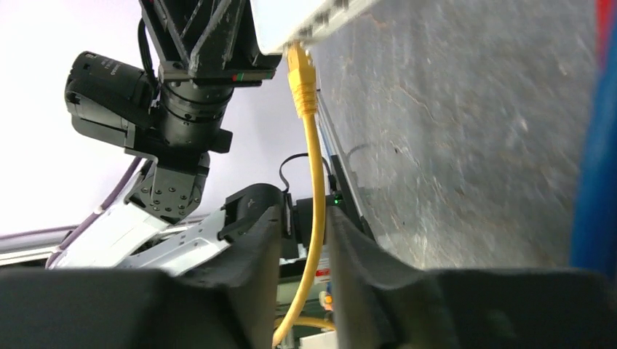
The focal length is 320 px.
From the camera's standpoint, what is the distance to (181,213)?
12.77 inches

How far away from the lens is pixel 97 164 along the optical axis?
66.0cm

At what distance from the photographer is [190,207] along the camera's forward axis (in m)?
0.32

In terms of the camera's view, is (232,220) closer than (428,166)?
No

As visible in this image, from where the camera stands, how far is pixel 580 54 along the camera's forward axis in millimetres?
62

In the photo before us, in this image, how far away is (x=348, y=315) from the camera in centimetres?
7.4

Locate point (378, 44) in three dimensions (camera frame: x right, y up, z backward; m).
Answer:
(0.043, 0.079, -0.189)

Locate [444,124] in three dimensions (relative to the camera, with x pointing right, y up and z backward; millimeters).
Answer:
(54, 20, -122)

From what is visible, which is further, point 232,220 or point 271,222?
point 232,220

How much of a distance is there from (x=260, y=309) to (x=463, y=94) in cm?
9.4

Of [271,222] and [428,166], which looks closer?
[271,222]

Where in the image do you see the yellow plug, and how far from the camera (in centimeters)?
(300,73), 13.8 centimeters

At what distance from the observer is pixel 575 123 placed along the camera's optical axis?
0.07 metres

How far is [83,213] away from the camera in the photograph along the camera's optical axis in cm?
72.9

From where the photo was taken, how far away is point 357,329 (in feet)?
0.20

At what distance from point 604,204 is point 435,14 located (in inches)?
3.38

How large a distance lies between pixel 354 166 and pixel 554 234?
264mm

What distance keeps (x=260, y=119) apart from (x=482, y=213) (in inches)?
22.83
